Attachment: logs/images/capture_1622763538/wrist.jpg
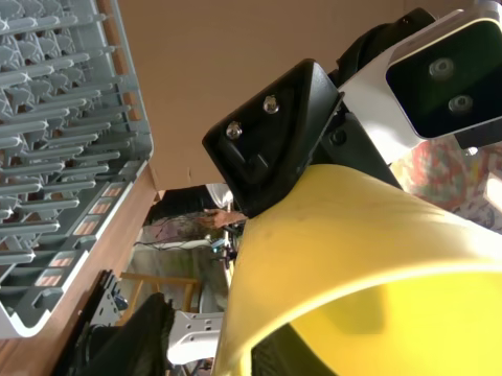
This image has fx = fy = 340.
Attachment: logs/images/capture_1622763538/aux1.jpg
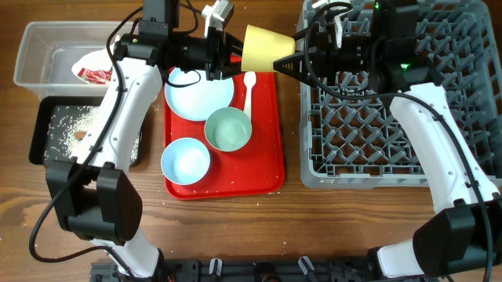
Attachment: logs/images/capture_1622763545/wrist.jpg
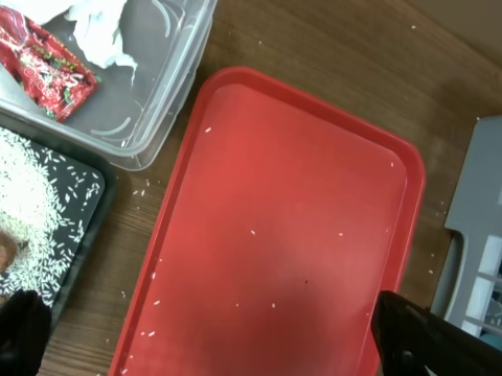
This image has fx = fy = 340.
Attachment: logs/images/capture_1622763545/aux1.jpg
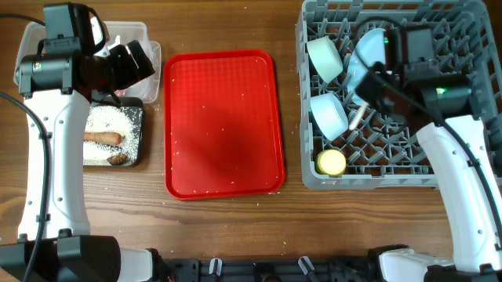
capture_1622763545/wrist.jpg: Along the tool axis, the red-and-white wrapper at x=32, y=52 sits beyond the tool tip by 234 millimetres.
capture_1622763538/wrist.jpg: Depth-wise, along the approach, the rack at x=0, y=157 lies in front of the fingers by 316 millimetres.
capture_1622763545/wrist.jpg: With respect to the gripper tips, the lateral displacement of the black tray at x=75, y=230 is 125 millimetres to the left.
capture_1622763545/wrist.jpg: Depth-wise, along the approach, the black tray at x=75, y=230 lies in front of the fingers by 191 millimetres.
